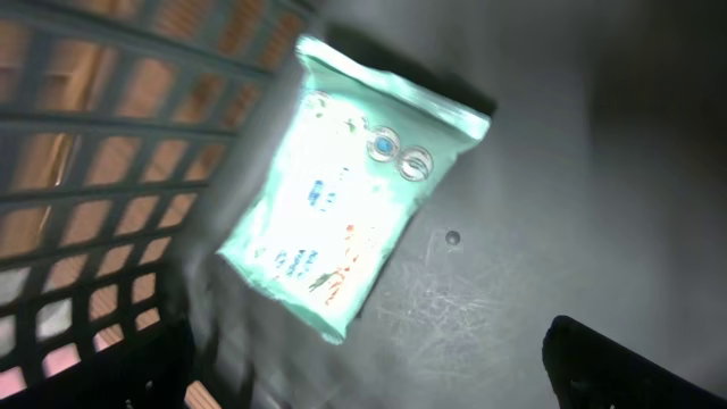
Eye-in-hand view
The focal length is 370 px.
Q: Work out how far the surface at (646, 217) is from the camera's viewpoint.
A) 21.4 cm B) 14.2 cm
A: B)
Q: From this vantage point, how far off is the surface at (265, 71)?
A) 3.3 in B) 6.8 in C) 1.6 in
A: B)
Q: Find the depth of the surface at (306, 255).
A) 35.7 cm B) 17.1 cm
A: B)
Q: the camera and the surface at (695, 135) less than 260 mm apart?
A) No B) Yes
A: B)
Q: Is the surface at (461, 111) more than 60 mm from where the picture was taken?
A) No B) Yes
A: B)
